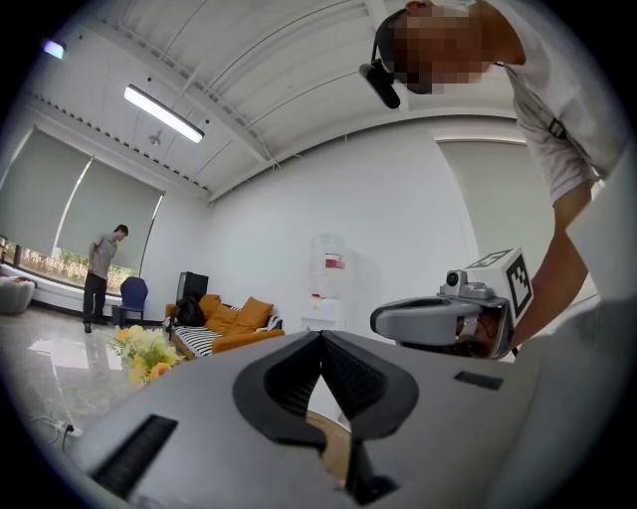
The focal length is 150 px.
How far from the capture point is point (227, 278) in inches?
78.94

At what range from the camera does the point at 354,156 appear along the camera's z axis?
1514 millimetres

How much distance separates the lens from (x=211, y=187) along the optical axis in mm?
2803

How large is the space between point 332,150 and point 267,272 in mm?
1732

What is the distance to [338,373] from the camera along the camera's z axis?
0.078m

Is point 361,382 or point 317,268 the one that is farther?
point 317,268

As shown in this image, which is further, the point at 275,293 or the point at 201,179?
the point at 201,179

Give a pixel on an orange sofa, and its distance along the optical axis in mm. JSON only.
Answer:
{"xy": [238, 321], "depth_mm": 1344}

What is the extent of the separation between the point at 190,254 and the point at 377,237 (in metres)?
3.490

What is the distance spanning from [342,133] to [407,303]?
6.876ft

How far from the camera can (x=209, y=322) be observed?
1.498m

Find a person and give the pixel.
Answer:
(103, 270)

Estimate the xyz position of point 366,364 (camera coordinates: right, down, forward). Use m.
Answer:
(0.022, 0.049, 0.057)

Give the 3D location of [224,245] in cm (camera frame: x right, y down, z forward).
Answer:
(-157.9, -16.3, 227.8)

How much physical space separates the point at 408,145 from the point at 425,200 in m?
0.733

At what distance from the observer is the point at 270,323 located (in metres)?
1.354

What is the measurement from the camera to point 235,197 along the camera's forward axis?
2570 mm

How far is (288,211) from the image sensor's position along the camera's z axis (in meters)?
1.745

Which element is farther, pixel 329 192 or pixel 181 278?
pixel 181 278
